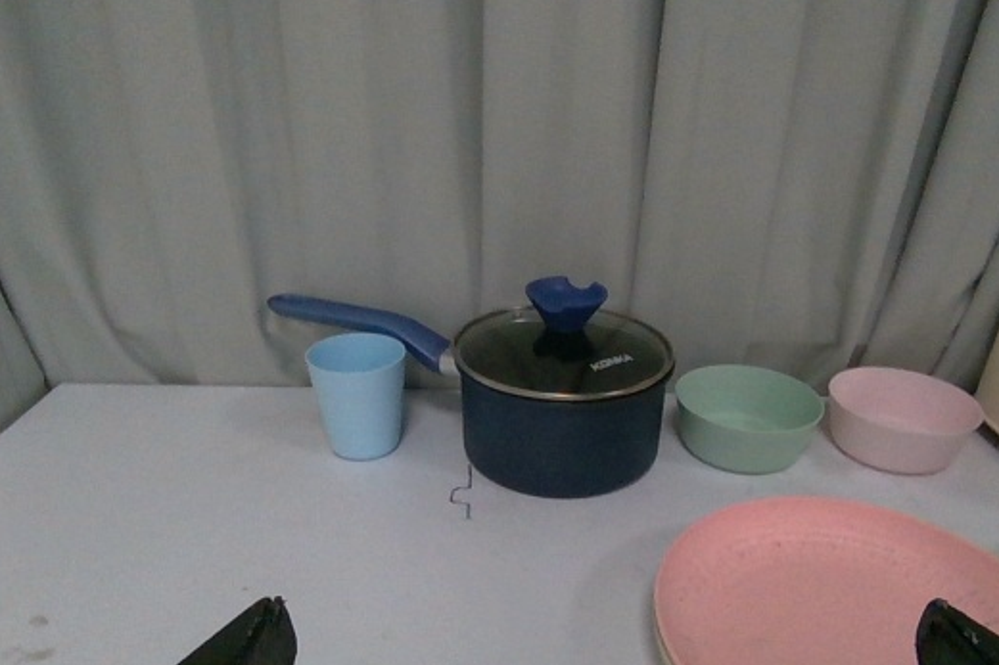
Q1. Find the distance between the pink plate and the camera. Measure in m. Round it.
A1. ~0.47 meters

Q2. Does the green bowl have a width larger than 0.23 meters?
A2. no

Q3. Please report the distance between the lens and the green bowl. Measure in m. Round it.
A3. ~0.59 meters

